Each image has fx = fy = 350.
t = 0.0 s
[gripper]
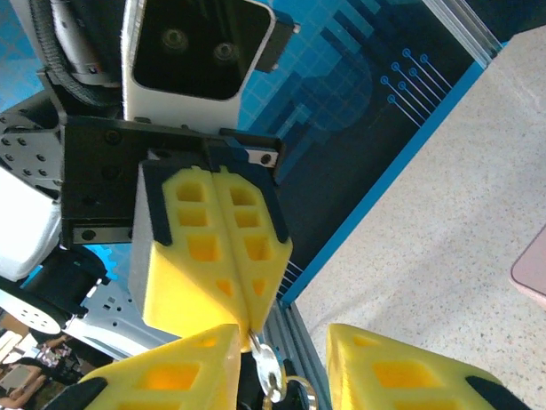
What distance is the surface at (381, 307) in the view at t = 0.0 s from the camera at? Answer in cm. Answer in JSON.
{"result_cm": 51.6}
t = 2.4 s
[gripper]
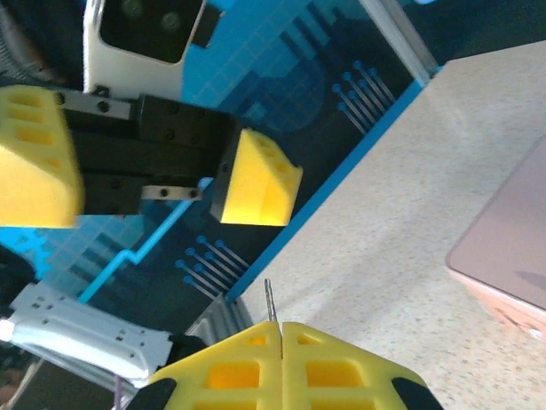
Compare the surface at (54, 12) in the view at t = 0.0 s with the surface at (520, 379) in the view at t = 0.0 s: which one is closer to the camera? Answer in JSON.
{"result": "surface at (54, 12) in the view at t = 0.0 s"}
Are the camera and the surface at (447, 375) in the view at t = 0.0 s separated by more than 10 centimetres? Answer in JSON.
{"result": false}
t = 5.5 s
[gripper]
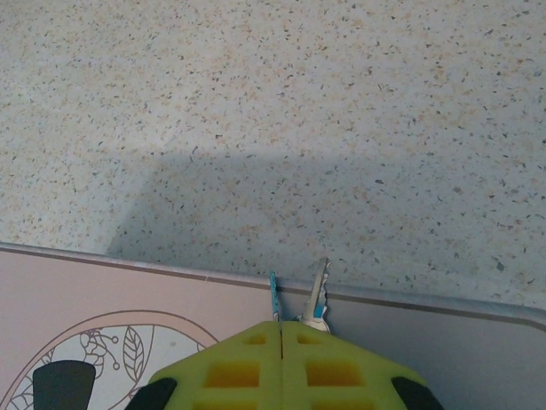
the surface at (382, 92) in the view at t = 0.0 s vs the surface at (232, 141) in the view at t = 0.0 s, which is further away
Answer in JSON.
{"result": "surface at (382, 92) in the view at t = 0.0 s"}
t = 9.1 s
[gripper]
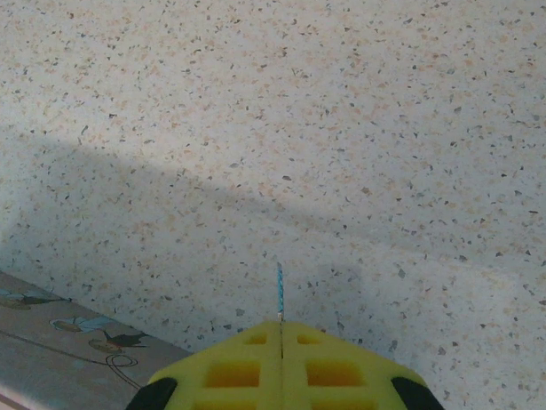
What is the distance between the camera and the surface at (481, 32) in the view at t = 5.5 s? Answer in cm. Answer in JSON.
{"result_cm": 19.7}
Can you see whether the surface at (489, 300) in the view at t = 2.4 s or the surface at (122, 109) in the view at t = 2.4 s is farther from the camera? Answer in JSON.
{"result": "surface at (489, 300) in the view at t = 2.4 s"}
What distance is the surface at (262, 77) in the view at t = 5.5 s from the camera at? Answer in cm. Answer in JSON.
{"result_cm": 23.7}
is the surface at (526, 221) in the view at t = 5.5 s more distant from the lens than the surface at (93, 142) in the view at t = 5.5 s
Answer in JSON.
{"result": false}
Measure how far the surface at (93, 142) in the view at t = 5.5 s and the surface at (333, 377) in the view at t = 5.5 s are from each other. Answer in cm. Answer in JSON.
{"result_cm": 26.4}
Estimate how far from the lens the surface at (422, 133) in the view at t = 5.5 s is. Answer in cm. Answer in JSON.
{"result_cm": 19.2}
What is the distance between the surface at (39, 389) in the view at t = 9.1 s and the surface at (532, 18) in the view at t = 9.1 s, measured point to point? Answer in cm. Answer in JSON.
{"result_cm": 25.7}
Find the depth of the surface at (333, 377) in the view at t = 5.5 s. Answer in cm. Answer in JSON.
{"result_cm": 7.2}
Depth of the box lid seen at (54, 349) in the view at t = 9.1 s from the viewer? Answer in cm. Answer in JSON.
{"result_cm": 12.2}
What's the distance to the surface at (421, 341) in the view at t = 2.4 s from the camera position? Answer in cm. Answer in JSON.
{"result_cm": 38.5}
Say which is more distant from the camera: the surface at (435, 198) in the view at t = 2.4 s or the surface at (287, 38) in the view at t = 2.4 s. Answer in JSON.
{"result": "surface at (287, 38) in the view at t = 2.4 s"}
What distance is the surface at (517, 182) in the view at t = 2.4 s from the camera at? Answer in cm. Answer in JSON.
{"result_cm": 32.8}
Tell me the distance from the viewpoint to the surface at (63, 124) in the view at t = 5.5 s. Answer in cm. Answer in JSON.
{"result_cm": 28.8}
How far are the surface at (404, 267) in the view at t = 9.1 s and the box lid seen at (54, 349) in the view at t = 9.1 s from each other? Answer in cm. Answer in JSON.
{"result_cm": 14.4}
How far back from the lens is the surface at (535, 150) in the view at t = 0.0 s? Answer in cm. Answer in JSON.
{"result_cm": 45.9}
